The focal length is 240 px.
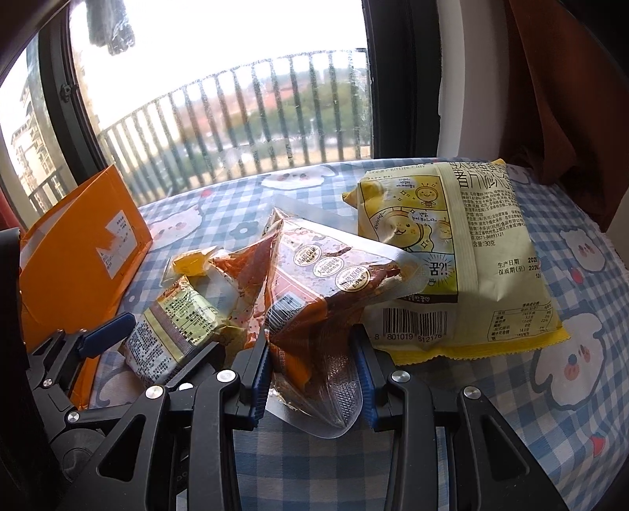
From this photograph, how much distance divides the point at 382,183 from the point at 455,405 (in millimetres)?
119

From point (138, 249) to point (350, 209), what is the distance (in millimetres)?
249

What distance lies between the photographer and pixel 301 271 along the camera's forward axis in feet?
0.381

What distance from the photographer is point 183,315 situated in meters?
0.149

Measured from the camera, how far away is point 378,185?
0.435ft

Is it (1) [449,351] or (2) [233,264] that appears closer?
(1) [449,351]

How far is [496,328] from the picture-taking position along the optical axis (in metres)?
0.101

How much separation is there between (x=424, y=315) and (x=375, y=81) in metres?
0.466

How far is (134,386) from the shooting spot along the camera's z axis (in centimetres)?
13.5

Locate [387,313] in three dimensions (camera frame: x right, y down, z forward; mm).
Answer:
(40, 24, 124)

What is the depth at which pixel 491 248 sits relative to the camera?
103mm

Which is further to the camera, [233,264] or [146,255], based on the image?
[146,255]

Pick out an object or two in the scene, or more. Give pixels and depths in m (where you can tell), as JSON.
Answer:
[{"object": "table", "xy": [570, 413]}, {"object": "red pouch", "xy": [315, 283], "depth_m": 0.107}, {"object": "yellow bag", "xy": [452, 256], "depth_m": 0.107}]

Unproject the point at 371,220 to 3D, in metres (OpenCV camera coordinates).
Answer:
(0.033, -0.028, 0.133)

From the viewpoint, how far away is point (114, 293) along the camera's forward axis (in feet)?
0.624

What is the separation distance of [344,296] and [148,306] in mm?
194

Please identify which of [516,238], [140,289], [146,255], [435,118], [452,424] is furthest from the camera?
[435,118]

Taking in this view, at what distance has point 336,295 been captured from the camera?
0.326 feet
